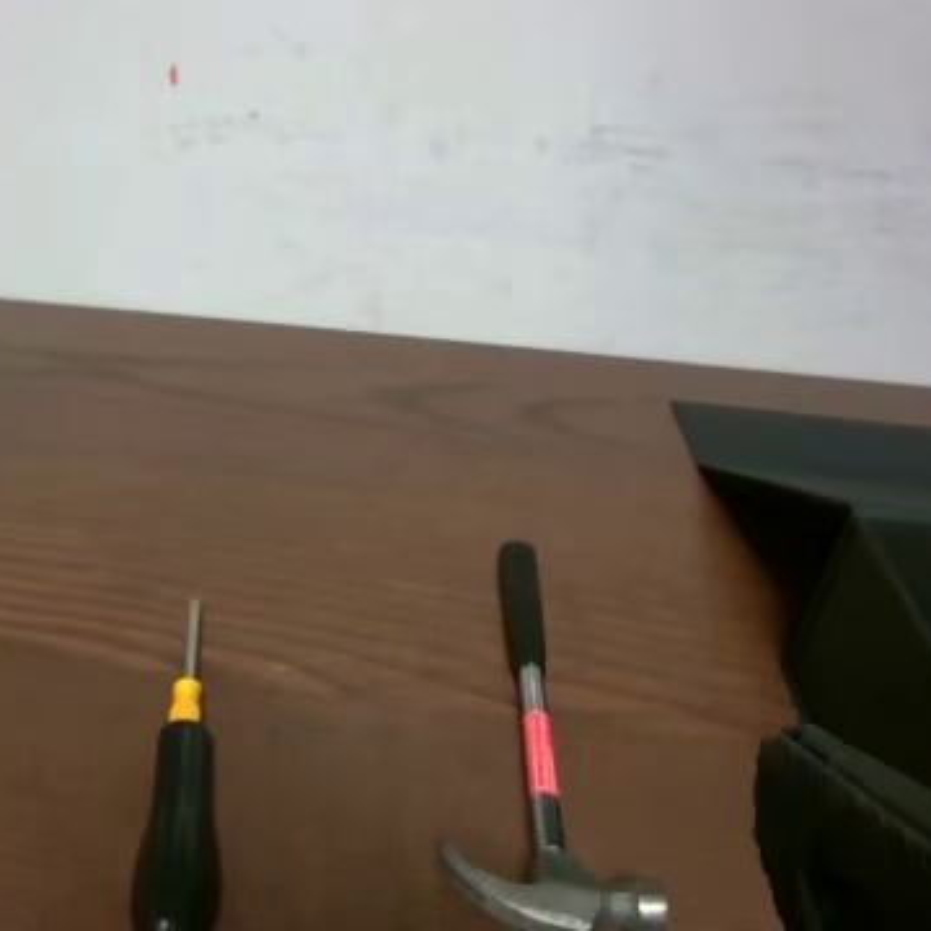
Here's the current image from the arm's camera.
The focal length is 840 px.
Query: Does the screwdriver lie closer than 8cm to the tips of the claw?
Result: No
